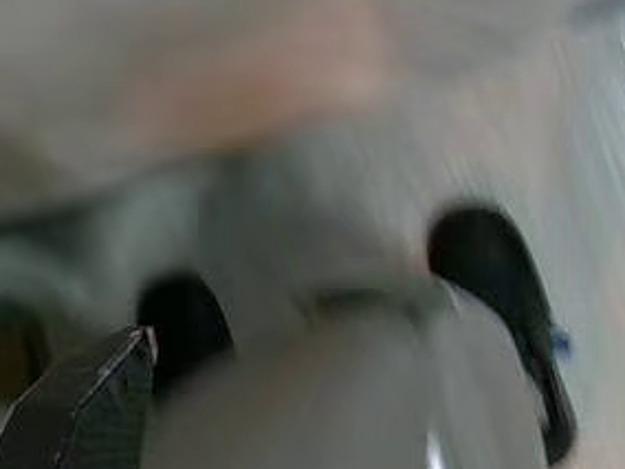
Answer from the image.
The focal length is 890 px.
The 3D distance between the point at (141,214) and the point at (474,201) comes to 9.2 inches.
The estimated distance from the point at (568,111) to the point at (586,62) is 1.3 inches.
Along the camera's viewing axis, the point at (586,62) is 22.8 inches out.
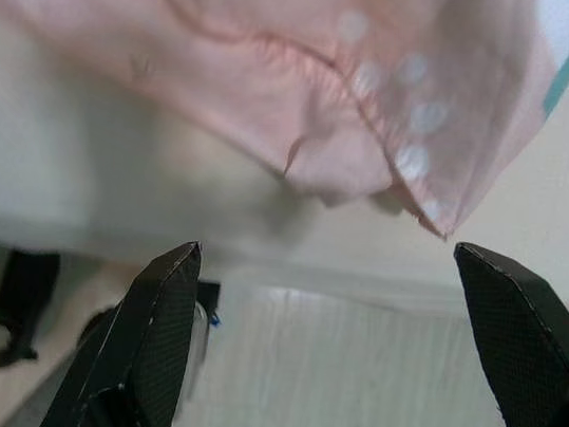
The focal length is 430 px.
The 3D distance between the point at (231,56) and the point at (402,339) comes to 24.8 inches.
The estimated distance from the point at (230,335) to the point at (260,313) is 2.2 inches.
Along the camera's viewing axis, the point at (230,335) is 26.1 inches out.
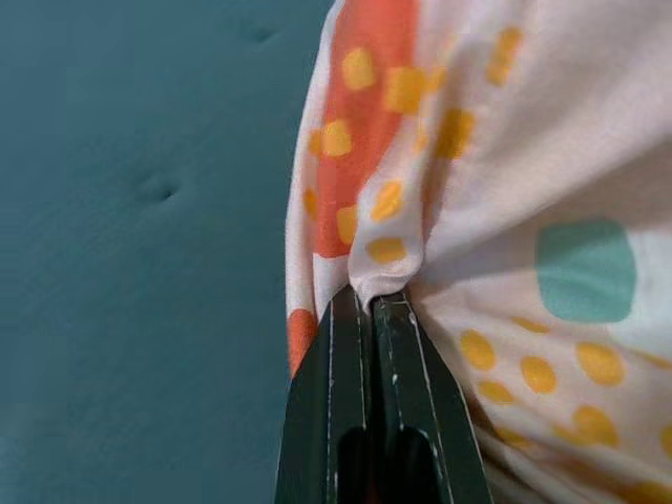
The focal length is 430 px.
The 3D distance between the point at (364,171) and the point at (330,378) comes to 1.8 inches.
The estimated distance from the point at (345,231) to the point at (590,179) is 1.9 inches.
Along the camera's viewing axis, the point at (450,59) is 3.2 inches out.
